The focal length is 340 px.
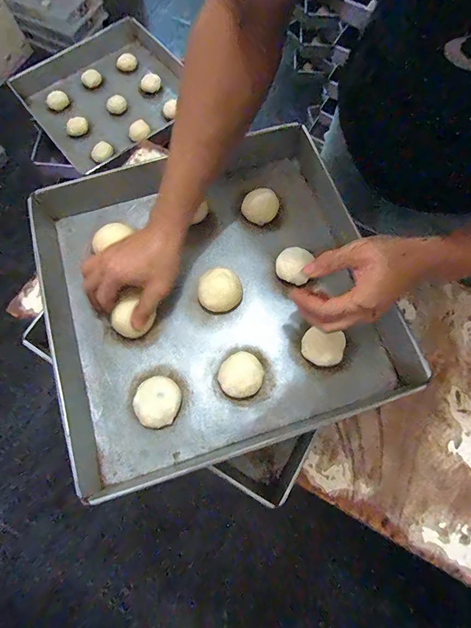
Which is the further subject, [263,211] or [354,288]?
[263,211]

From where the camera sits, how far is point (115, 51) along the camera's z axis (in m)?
1.011

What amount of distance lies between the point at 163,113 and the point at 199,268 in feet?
2.225

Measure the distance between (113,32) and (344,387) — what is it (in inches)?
46.83

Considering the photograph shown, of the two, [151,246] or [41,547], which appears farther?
[41,547]

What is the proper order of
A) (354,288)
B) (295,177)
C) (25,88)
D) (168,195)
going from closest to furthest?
(354,288) → (168,195) → (295,177) → (25,88)

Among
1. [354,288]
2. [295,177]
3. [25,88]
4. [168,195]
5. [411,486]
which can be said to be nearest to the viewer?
[354,288]

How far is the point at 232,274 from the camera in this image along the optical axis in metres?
0.470

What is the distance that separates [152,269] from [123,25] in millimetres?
1016

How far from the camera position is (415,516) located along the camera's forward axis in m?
0.450

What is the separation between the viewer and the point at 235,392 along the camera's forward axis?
16.61 inches

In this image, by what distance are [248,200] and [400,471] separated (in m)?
0.444

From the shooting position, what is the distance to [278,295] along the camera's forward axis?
49.4cm

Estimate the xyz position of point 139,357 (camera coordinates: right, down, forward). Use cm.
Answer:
(-13.0, 5.9, 46.1)

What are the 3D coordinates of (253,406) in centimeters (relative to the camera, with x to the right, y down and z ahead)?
(2.4, 12.0, 43.9)

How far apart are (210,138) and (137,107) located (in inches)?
28.99

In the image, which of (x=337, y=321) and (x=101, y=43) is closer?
(x=337, y=321)

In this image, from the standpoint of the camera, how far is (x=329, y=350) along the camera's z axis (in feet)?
1.414

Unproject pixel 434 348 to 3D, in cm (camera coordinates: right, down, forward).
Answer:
(30.5, 5.3, 52.1)

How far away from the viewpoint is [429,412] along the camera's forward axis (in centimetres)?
48.6

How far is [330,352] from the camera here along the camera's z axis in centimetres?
43.1

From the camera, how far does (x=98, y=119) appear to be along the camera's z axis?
3.200ft

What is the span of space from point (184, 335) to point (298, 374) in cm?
16.4
